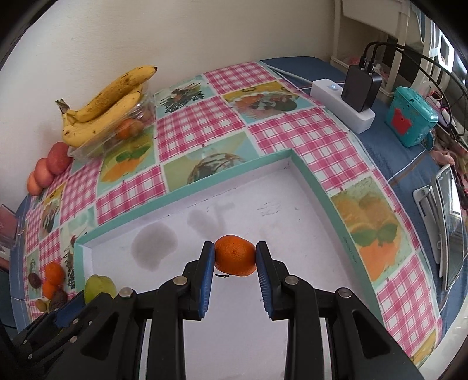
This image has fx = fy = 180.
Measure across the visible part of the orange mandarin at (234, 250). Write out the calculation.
Real size ≈ 2.9 cm
Edges: (234, 235), (235, 276)
Size in pixels = sqrt((235 - 234)^2 + (276 - 235)^2) = 41 px
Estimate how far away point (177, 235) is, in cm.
17.9
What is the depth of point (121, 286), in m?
0.160
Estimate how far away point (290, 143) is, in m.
0.205
